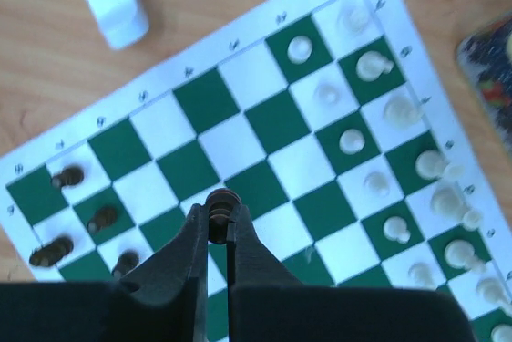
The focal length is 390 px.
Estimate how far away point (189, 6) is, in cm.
27.3
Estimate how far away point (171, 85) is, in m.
0.28
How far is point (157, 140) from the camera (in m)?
0.29
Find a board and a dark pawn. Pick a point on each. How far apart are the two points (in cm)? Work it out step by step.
Board: pixel (221, 120), depth: about 28.3 cm
Dark pawn: pixel (47, 255), depth: about 27.0 cm
Gap across the image: about 15.3 cm
Depth gap = 28.3 - 27.0 = 1.3 cm
Distance = sqrt(gap across the image^2 + depth gap^2) = sqrt(15.3^2 + 1.3^2) = 15.4 cm
